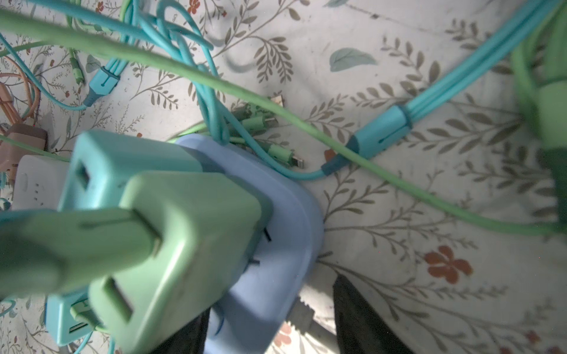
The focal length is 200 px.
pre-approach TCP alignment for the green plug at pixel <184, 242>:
0.7 inches left, 2.2 inches up
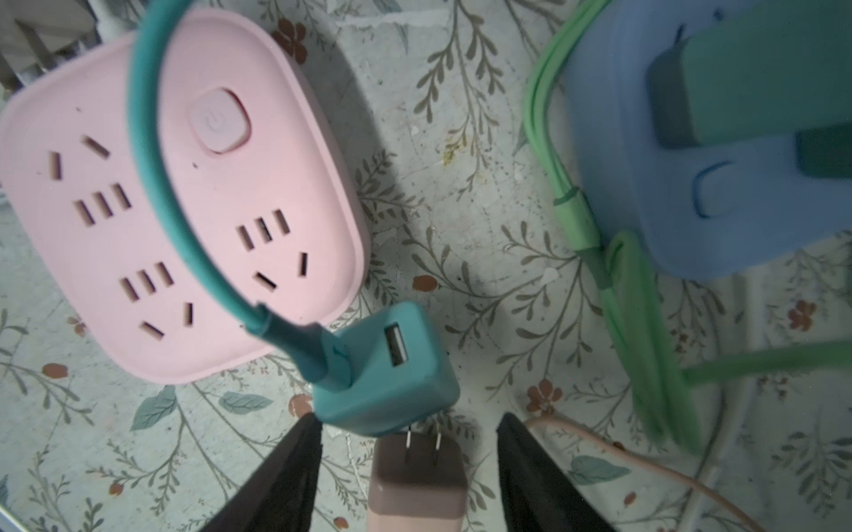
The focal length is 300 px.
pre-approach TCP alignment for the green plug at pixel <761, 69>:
2.9 inches right, 3.6 inches up
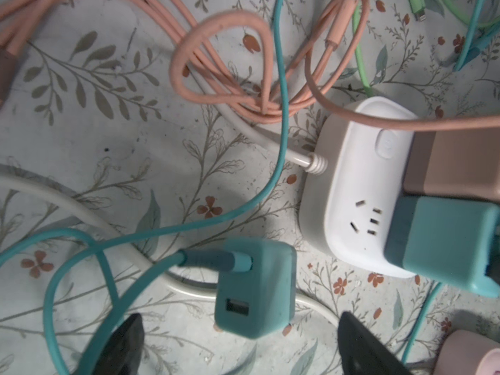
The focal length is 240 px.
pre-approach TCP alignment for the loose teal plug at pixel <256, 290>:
0.3 inches right, 0.3 inches up
